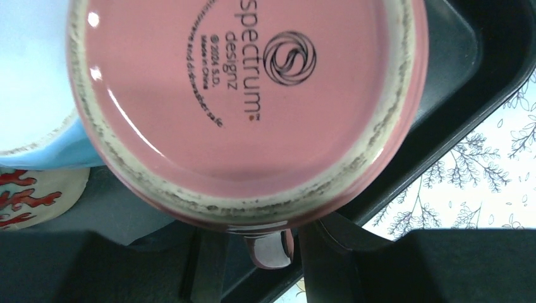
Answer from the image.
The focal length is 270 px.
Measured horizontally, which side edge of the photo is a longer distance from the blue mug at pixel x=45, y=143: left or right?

right

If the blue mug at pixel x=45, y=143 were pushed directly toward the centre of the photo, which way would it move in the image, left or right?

right

